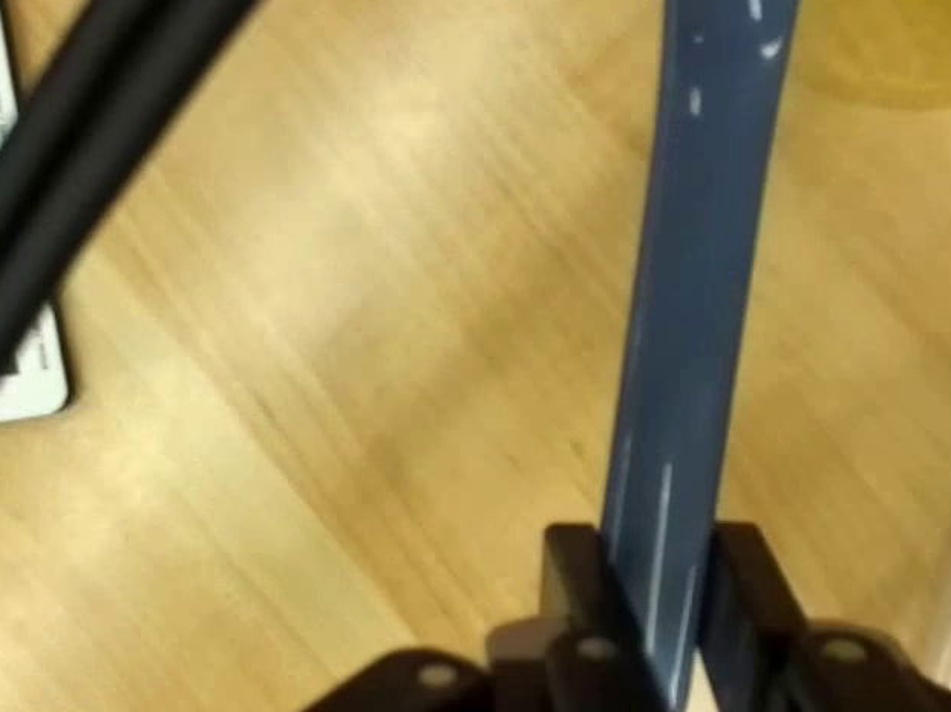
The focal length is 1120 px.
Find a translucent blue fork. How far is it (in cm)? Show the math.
Position in the image: (688, 277)
Endpoints: (630, 310), (743, 329)
Size in the image = √((743 - 630)² + (329 - 310)²) = 115 px
True size ≈ 1.5 cm
Depth = focal length × true size / size in the image = 1120 × 1.5 / 115 = 14.6 cm
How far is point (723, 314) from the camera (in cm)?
14.9
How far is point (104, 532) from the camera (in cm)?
27.8
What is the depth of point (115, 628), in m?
0.280
